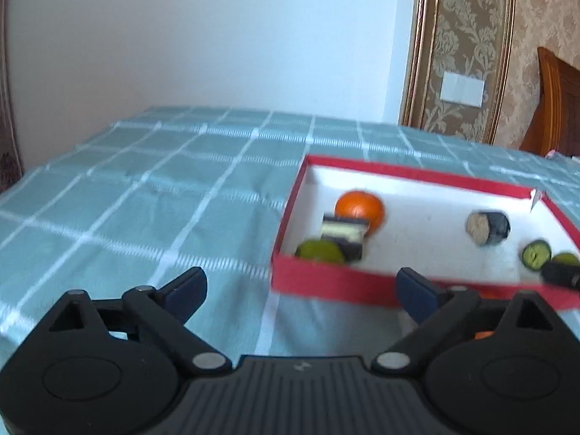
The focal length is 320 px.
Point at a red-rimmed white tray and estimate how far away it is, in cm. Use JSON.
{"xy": [428, 206], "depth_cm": 33.3}
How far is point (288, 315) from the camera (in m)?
0.192
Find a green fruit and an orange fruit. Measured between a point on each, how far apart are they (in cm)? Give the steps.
Green fruit: at (313, 250), depth ≈ 20.5 cm
Orange fruit: at (355, 204), depth ≈ 26.1 cm
Gap in the image plane ≈ 4.7 cm
Depth gap = 26.1 - 20.5 = 5.6 cm
Total distance = √(gap in the image plane² + depth gap²) = √(4.7² + 5.6²) = 7.3 cm
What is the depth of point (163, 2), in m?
0.673
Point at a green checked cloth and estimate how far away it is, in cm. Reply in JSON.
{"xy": [173, 191], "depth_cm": 31.8}
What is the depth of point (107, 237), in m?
0.236
